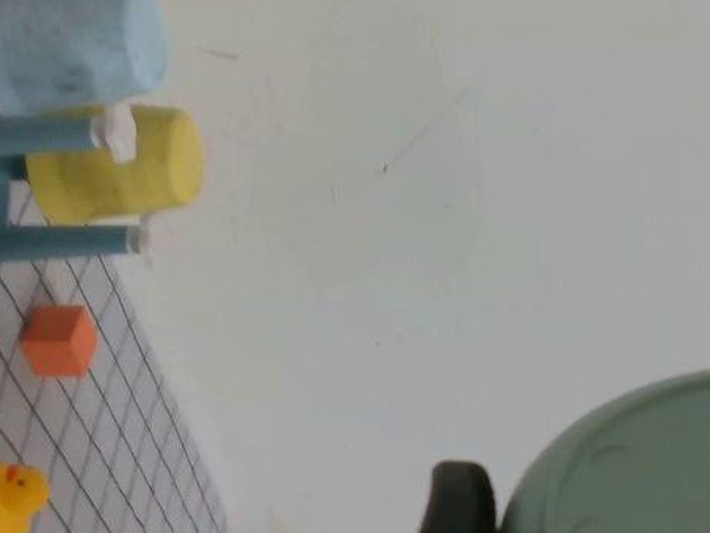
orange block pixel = (58, 339)
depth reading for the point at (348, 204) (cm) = 76.8
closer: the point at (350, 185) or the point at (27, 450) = point at (27, 450)
